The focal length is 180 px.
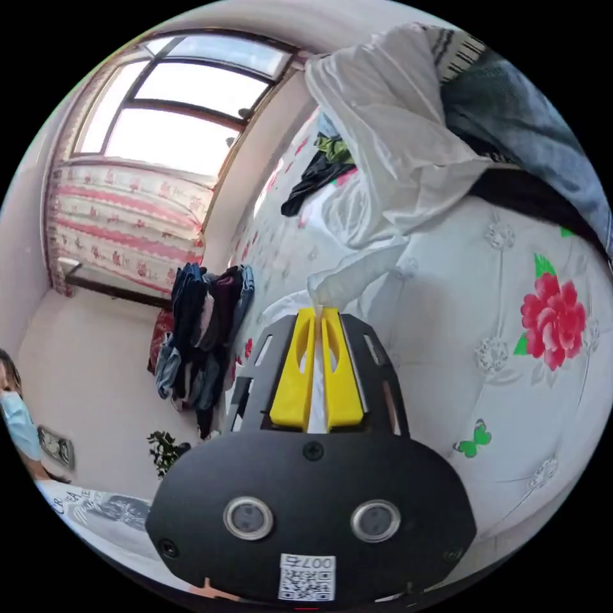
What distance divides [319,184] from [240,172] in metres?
1.29

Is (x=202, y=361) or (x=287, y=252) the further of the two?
(x=202, y=361)

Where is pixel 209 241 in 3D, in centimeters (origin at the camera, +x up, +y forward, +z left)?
(73.2, 159.7, 101.1)

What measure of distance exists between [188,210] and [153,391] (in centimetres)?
179.0

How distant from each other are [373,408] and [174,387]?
3.576ft

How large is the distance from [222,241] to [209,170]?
75.6 centimetres

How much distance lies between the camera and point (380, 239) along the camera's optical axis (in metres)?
0.25

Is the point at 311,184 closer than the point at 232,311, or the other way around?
the point at 311,184

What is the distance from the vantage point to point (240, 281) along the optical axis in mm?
749

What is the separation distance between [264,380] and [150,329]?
101.94 inches

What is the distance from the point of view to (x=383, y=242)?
9.75 inches

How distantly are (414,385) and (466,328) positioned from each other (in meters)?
0.08

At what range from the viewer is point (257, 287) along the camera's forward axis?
0.69 metres

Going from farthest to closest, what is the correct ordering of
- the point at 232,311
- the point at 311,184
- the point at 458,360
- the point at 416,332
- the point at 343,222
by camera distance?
1. the point at 232,311
2. the point at 311,184
3. the point at 343,222
4. the point at 416,332
5. the point at 458,360

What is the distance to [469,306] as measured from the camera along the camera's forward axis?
5.58 inches

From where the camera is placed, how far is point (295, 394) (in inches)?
2.67

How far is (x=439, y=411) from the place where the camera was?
0.453 ft

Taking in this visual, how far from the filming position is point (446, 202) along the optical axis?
0.17m

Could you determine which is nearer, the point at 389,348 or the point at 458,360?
the point at 458,360

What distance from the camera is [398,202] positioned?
0.21 m

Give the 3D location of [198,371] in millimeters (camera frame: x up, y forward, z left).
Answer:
(-295, 792, 560)

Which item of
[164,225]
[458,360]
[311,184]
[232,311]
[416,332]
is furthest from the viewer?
[164,225]

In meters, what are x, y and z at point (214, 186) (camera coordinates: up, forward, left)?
(1.191, 1.304, 0.879)
